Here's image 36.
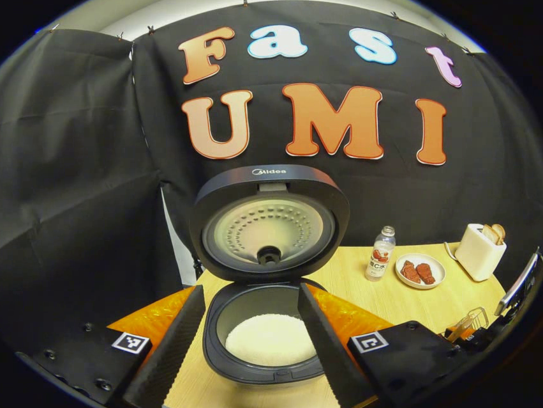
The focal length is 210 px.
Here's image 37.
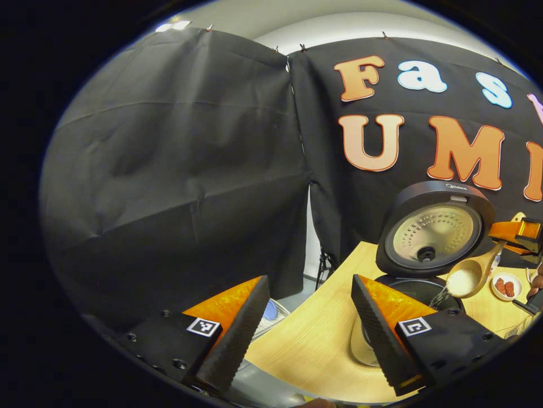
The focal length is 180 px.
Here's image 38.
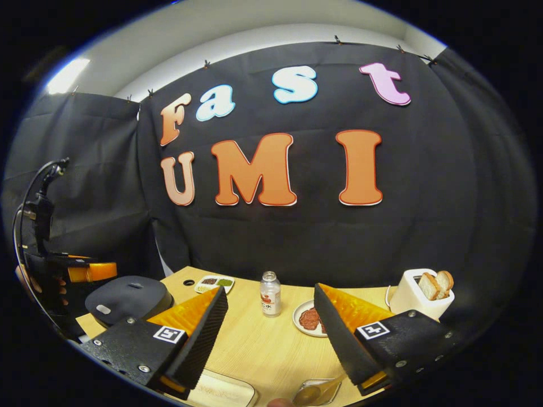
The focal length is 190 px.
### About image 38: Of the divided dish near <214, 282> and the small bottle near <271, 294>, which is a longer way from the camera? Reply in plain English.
The divided dish, I'd say.

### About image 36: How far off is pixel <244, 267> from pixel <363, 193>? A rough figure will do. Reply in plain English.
~55 centimetres

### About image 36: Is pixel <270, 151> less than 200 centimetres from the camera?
Yes.

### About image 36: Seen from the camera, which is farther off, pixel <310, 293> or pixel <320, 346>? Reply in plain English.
pixel <310, 293>

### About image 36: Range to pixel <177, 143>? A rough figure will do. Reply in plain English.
Looks like 90 centimetres.

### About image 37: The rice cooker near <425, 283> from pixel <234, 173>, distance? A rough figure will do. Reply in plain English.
I'd say 74 centimetres.

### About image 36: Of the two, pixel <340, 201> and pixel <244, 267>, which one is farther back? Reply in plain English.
Pixel <244, 267> is more distant.

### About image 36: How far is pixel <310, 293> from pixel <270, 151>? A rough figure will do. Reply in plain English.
That's roughly 69 centimetres.

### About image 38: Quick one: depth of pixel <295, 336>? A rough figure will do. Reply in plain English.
Around 37 centimetres.

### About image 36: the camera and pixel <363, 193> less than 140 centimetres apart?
Yes.

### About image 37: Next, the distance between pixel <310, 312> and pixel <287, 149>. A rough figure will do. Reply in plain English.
Best guess: 85 centimetres.

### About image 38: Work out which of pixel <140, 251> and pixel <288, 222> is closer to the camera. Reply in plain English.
The closer one is pixel <288, 222>.

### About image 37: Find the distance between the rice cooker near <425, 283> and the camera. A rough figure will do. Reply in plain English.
The depth is 26 centimetres.

